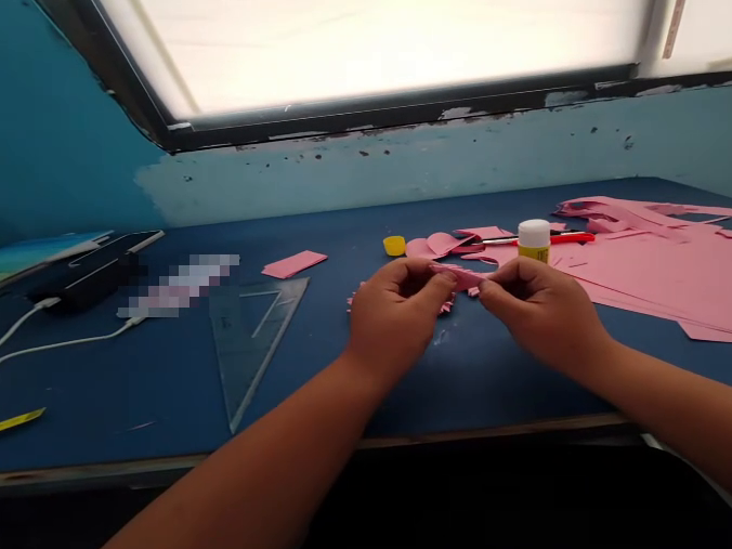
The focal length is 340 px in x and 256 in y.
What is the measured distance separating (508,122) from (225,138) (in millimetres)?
597

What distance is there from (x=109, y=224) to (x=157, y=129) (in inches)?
12.89

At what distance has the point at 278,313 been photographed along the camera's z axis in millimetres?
421

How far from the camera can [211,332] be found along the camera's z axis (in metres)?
0.411

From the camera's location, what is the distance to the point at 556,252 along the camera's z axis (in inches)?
16.18

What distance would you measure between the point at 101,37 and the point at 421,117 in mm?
584

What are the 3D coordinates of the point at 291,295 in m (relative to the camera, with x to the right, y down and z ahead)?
(-0.089, 0.032, 0.453)

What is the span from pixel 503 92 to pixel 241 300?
0.664 meters

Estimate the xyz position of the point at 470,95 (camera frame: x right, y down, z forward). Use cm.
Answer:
(20.2, -46.2, 58.6)

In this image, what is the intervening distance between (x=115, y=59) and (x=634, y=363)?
37.57 inches

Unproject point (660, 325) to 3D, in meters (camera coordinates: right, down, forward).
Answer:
(0.259, 0.061, 0.270)

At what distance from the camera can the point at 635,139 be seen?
1.994ft

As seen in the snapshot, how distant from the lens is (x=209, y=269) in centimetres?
55.9

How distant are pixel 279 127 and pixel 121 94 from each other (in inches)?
11.48

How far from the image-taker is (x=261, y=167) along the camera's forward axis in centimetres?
76.5

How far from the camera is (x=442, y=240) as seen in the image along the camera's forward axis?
1.596 feet

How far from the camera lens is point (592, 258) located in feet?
1.243

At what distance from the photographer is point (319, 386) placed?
0.748 ft
